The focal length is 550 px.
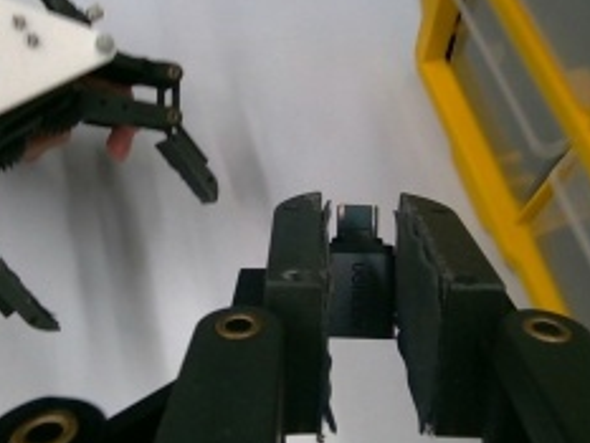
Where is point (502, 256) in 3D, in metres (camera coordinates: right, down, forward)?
(0.124, 0.021, 0.328)

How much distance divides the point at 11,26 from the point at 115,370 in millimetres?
193

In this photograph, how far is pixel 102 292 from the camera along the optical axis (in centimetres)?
32.7

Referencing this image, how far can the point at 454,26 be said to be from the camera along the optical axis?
12.99 inches

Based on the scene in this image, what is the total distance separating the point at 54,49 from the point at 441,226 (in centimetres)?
16.4

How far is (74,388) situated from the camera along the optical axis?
1.006 ft

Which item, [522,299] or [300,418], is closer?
[300,418]

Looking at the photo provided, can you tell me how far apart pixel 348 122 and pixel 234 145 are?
0.256 ft

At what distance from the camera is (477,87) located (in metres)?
0.321

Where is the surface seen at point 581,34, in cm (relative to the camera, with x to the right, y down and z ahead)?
(11.4, -7.5, 21.3)

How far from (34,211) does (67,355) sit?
0.313ft

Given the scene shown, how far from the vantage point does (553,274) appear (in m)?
0.296

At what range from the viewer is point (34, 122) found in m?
0.238

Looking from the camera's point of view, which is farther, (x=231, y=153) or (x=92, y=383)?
(x=231, y=153)

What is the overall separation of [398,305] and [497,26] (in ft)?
0.735

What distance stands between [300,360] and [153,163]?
0.993 ft

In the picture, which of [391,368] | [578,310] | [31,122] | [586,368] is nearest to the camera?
[586,368]

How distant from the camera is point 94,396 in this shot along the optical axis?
30.5 cm

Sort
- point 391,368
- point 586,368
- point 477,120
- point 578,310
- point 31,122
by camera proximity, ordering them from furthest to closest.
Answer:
point 477,120
point 391,368
point 578,310
point 31,122
point 586,368

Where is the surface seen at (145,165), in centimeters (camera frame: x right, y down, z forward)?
(-9.7, -3.7, 35.9)

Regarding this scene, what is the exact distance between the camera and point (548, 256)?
0.297 meters

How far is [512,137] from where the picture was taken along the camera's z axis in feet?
0.970

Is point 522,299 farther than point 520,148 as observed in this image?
Yes
